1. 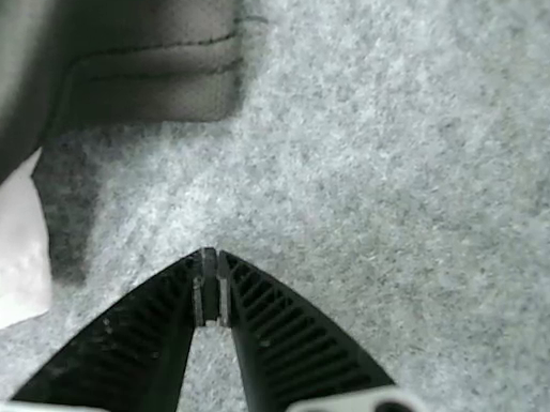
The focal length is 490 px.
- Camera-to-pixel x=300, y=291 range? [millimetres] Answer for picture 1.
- roughly 133 millimetres
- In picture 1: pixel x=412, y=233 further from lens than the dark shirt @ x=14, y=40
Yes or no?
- yes
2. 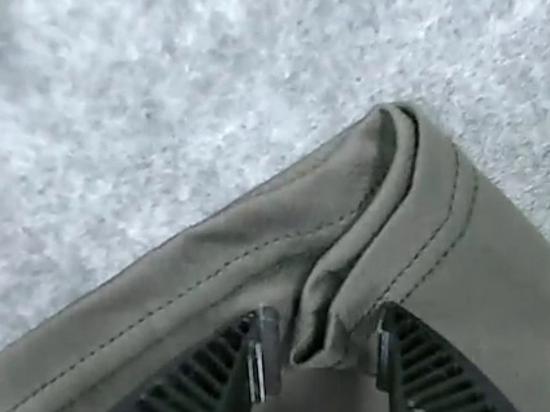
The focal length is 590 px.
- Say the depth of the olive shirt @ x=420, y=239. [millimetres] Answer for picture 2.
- roughly 126 millimetres
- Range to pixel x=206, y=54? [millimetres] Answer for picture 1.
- roughly 104 millimetres
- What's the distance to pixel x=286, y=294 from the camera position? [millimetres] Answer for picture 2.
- roughly 128 millimetres
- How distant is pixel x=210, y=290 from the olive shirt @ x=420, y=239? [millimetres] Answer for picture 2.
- roughly 46 millimetres
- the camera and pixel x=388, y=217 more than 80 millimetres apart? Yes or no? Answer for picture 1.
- yes
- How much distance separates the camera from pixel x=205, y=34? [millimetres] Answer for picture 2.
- roughly 119 millimetres
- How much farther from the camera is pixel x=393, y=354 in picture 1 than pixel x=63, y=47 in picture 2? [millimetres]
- 23 millimetres
